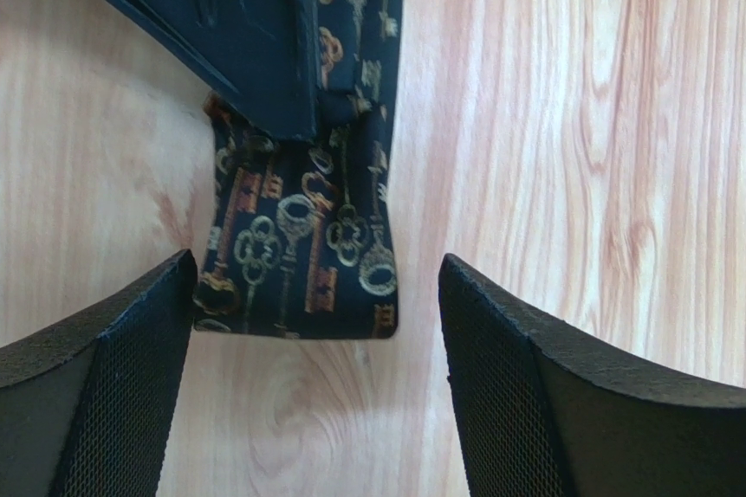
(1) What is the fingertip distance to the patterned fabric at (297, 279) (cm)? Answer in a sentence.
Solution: The gap from the gripper tips to the patterned fabric at (297, 279) is around 1.6 centimetres.
